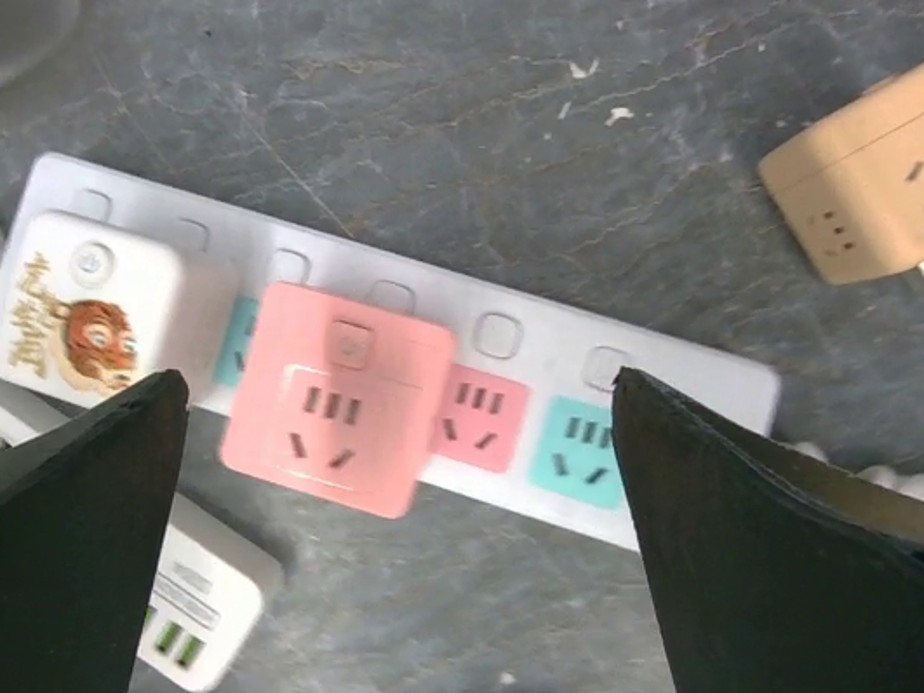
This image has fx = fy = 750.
Consider two statements: the white power strip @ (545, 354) is to the right of the tan cube plug, and the white power strip is to the left of the tan cube plug. Which statement fails, the first claim or the second claim?
Options: the first claim | the second claim
-> the first claim
Gripper's leading side when heading for the white power strip, camera view: right or left?
Options: left | right
-> right
